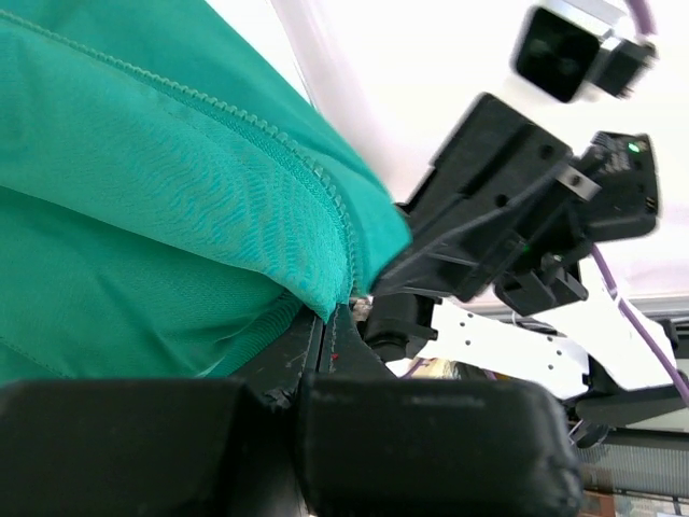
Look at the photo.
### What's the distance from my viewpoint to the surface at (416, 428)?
3.2 cm.

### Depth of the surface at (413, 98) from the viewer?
64.6 cm.

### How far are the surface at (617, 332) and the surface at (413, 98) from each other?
43.2 cm.

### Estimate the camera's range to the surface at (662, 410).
44.0 cm.

